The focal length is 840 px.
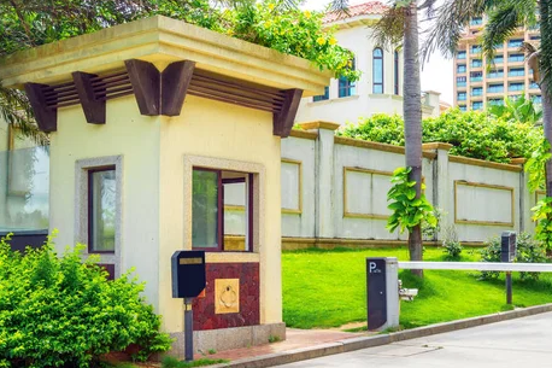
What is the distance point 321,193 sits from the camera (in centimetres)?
2199

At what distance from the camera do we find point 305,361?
1149 cm

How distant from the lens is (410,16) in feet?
59.6

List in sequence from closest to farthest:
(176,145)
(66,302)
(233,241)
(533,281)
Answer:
(66,302)
(176,145)
(233,241)
(533,281)

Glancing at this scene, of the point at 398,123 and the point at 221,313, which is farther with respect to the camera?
the point at 398,123

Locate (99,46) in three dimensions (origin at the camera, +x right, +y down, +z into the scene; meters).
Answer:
(-2.27, -1.77, 10.92)

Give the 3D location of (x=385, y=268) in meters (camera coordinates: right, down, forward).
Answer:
(1.78, 1.38, 13.66)

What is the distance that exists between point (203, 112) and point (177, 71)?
868mm

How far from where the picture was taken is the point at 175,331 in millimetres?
10887

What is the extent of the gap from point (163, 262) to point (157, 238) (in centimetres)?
32

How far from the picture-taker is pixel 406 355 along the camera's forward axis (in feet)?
39.3

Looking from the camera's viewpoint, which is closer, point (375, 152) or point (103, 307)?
point (103, 307)

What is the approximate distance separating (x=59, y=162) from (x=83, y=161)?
630 millimetres

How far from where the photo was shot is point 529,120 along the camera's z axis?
198ft

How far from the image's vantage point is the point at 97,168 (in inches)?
465

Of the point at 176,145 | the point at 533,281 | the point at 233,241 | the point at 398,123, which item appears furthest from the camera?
the point at 398,123

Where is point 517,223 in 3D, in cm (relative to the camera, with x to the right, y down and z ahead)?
(877, 144, 3026)

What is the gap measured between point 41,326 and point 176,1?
219 inches

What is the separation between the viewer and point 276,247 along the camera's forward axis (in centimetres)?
1255

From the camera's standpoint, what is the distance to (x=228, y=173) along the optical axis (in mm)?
12380

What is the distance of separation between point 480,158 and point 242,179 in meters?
20.9

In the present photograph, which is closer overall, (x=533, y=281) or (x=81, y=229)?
(x=81, y=229)

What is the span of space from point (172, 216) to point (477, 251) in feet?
47.2
